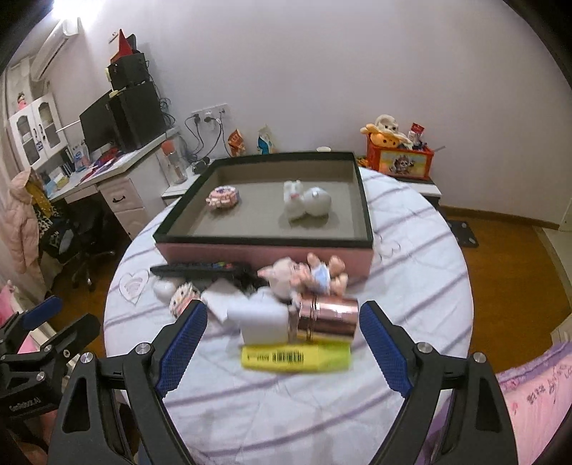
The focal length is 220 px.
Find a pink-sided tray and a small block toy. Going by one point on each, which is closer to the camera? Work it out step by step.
Pink-sided tray: at (265, 250), depth ~ 24.2 cm
Small block toy: at (223, 197), depth ~ 36.0 cm
Depths: 24.2 < 36.0
Closer to the camera: pink-sided tray
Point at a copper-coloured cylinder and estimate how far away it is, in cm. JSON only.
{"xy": [329, 318], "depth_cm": 18.0}
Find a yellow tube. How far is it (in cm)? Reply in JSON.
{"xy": [296, 356], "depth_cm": 18.3}
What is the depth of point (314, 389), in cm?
16.6
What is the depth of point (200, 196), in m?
0.383
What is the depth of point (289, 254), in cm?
24.0
